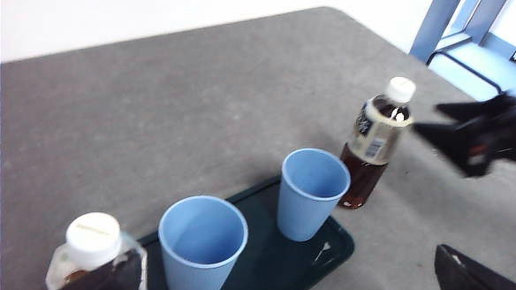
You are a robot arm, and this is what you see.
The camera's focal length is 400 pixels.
### If you compare how far the bottle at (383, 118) and the white cap at (93, 234) are from the gripper's fingertips, which one is closer?
the white cap

### Answer right or left: where is the tray at (276, 268) relative to the bottle in the photo?
left

### As pictured, are the gripper fingers to the left or the right of the label?
left

